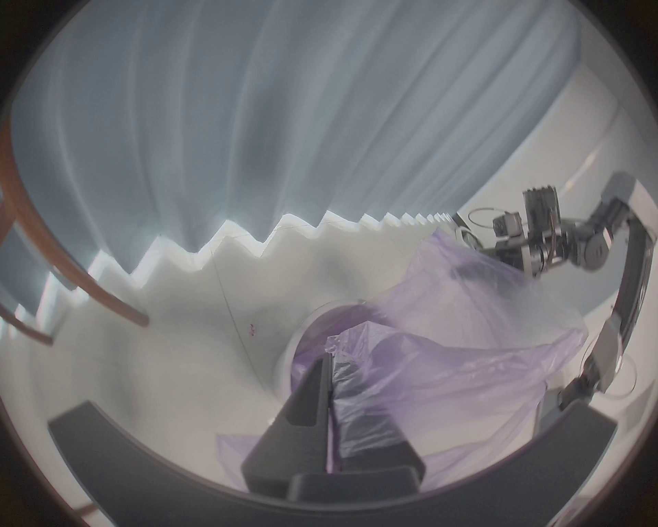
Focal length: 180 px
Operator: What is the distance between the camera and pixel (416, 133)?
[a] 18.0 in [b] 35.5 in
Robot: a
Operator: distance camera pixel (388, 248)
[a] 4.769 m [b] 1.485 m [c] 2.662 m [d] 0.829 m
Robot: d
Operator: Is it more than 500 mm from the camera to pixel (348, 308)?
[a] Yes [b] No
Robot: b
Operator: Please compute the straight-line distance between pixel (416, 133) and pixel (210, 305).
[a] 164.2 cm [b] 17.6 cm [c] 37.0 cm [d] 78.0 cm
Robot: d
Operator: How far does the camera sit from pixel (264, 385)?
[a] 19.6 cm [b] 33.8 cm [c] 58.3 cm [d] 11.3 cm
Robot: b
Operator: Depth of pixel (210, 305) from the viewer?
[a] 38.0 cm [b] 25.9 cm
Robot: a
